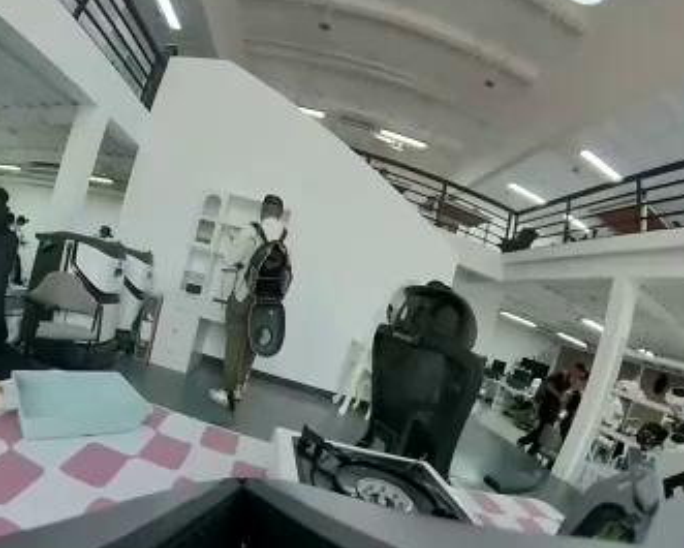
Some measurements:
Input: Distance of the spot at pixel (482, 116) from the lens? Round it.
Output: 672 cm
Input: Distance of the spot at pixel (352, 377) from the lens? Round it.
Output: 323 cm
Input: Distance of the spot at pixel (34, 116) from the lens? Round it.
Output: 249 cm
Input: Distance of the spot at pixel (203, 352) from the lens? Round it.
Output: 318 cm
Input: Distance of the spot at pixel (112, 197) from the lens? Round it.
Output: 449 cm
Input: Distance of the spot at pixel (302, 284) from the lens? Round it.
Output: 335 cm
